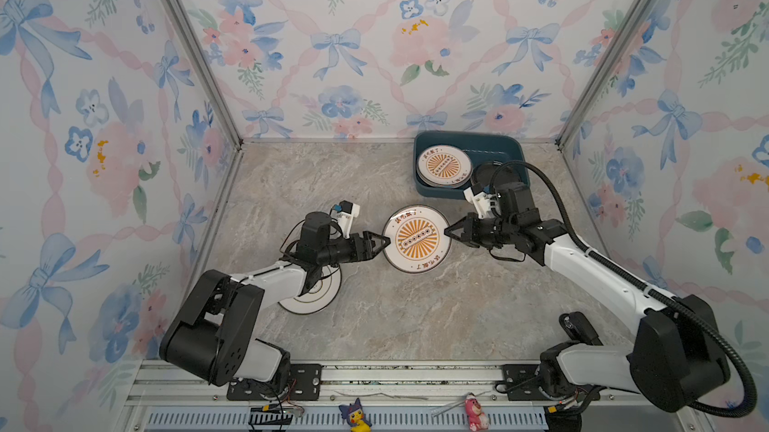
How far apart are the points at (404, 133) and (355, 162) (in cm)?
22.1
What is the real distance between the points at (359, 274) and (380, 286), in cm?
6.4
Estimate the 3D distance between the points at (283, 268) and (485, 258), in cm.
57.9
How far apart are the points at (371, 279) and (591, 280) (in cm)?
53.3
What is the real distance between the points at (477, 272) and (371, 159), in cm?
50.2
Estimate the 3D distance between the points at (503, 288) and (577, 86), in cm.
69.3
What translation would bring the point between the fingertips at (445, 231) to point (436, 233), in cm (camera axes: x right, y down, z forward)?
-1.9, 0.7, 1.4
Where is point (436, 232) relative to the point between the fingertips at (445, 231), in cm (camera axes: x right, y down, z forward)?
-2.0, 0.5, 1.6
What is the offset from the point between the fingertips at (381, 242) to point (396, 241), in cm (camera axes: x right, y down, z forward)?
3.6, 0.0, 0.5
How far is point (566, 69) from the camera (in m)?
1.051
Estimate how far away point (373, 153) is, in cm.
119.7
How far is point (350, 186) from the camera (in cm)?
110.5
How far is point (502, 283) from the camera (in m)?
0.905
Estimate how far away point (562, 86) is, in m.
1.096
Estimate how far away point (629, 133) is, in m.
0.935
